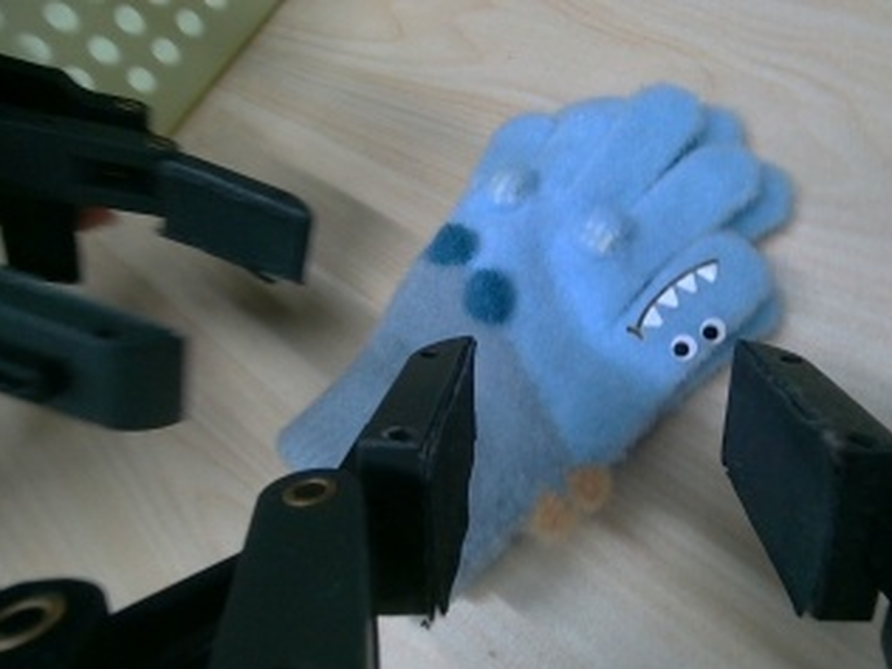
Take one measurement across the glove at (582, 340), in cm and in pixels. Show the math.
Physical size ≈ 7.0 cm
Edge pixels: (436, 236), (672, 405)
Size in pixels = √((672 − 436)² + (405 − 236)²) = 290 px
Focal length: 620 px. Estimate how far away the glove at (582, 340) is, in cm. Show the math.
Depth = focal length × physical size / size in pixels = 620 × 7.0 / 290 = 15.0 cm
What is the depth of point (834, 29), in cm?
16.4
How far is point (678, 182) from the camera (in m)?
0.154
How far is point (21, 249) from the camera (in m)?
0.178
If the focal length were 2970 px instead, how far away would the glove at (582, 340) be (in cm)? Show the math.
Depth = focal length × physical size / size in pixels = 2970 × 7.0 / 290 = 71.7 cm
